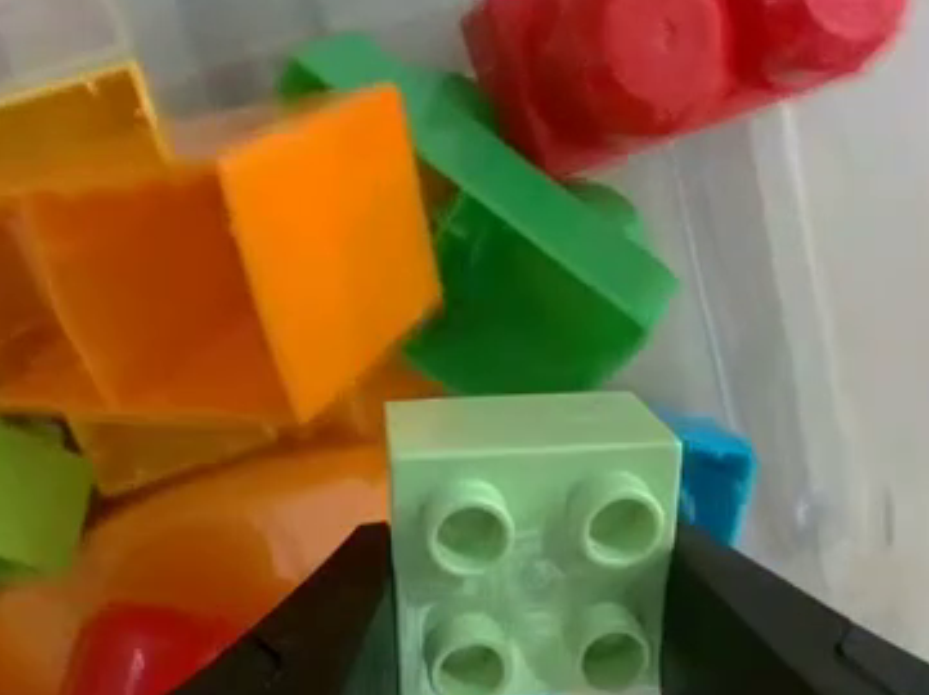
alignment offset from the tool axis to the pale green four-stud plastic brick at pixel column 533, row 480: Left: 0.003 meters, up: 0.019 meters
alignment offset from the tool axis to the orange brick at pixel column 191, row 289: Left: 0.043 meters, up: 0.036 meters
